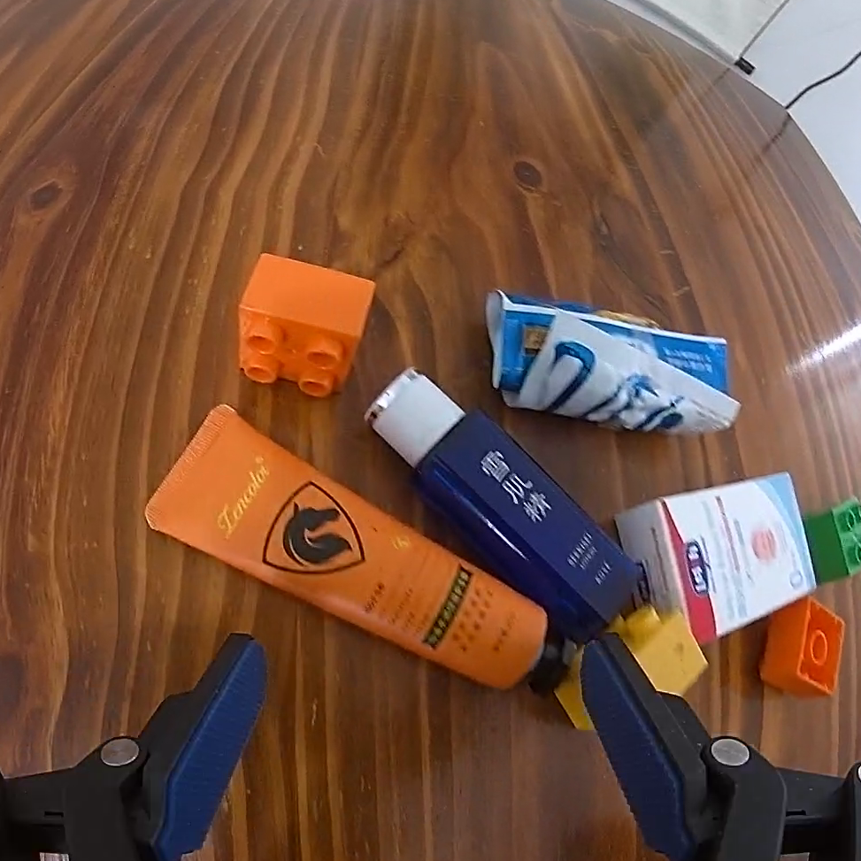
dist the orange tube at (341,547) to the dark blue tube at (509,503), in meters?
~0.04m

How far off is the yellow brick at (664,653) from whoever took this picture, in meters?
~0.12m

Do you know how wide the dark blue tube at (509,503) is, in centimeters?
~3cm

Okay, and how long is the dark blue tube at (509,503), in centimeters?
~8cm

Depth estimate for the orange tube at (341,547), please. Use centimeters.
~11cm

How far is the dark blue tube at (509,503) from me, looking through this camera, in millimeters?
~125mm

